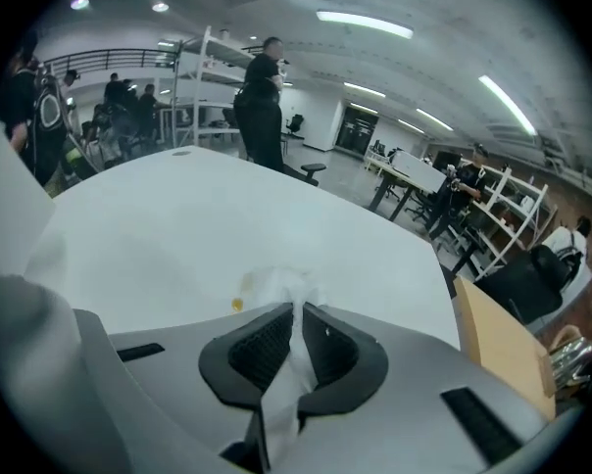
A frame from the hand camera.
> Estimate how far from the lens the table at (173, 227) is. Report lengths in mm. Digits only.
148
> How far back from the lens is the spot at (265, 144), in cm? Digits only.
77.9
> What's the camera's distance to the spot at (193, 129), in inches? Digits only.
53.8
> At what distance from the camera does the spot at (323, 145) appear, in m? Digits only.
5.407
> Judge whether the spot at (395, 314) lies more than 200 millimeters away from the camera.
No
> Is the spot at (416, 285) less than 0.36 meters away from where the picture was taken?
Yes
